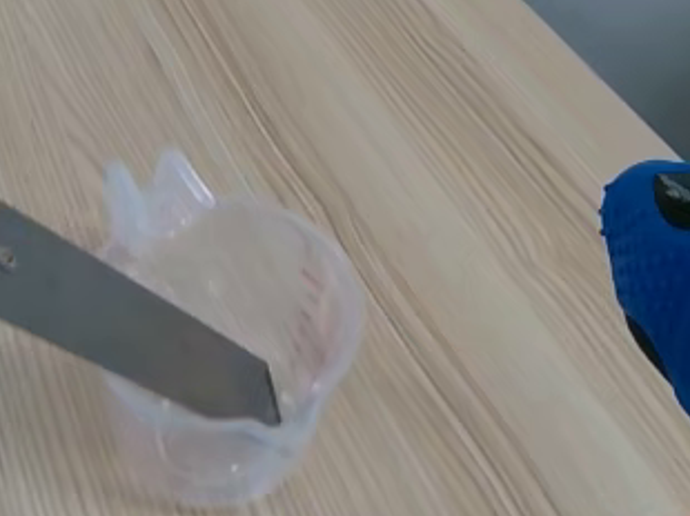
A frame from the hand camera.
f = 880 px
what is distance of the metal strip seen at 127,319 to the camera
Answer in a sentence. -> The metal strip seen at 127,319 sits about 288 mm away.
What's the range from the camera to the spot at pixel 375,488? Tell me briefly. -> About 353 mm.
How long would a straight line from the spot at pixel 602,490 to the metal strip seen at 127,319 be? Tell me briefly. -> About 207 mm apart.
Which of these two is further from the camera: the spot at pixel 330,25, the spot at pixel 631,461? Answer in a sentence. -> The spot at pixel 330,25 is further.
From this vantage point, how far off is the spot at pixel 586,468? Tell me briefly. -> 373 mm from the camera.
